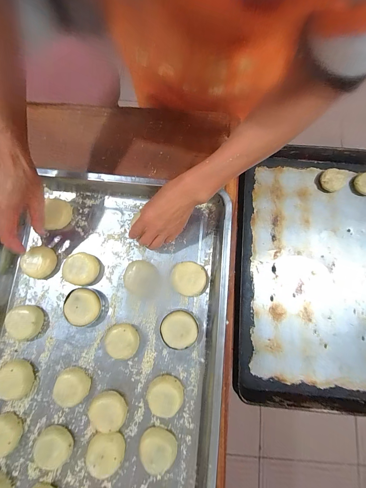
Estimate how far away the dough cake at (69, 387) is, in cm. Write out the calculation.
Edges: (71, 367), (71, 407)
Real size ~ 6.4 cm
Size in pixels = 407 - 367 = 40 px
Focal length ~ 230 px
Distance from the camera = focal length * real size / size in pixels = 230 * 6.4 / 40 = 36.8 cm
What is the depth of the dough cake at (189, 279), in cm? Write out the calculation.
Edges: (170, 279), (208, 279)
Real size ~ 6.7 cm
Size in pixels = 208 - 170 = 38 px
Distance from the camera = focal length * real size / size in pixels = 230 * 6.7 / 38 = 40.6 cm
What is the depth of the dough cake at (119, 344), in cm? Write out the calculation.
Edges: (121, 323), (121, 360)
Real size ~ 6.0 cm
Size in pixels = 360 - 323 = 37 px
Distance from the camera = focal length * real size / size in pixels = 230 * 6.0 / 37 = 37.3 cm
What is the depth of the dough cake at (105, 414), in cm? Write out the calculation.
Edges: (107, 390), (107, 433)
Real size ~ 6.6 cm
Size in pixels = 433 - 390 = 43 px
Distance from the camera = focal length * real size / size in pixels = 230 * 6.6 / 43 = 35.3 cm
